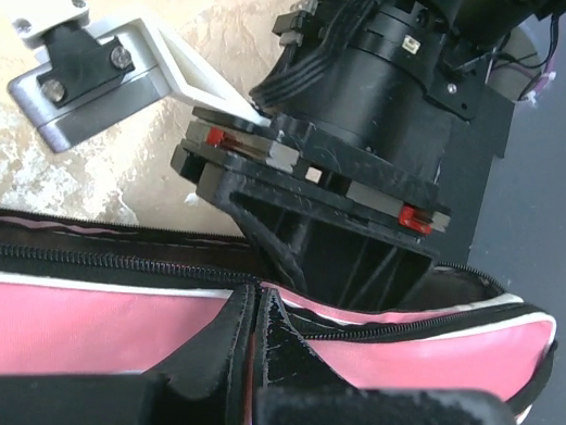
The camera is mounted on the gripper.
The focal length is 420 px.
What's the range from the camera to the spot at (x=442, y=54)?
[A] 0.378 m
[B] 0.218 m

A

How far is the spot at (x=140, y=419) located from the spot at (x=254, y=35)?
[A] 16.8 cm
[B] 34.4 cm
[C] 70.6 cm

B

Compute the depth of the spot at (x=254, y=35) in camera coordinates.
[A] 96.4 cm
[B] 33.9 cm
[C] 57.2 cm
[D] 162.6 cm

B

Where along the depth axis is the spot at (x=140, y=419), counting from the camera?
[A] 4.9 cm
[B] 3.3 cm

B

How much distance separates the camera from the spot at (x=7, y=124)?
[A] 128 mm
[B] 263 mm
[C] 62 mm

B

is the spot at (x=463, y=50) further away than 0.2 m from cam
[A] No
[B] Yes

B

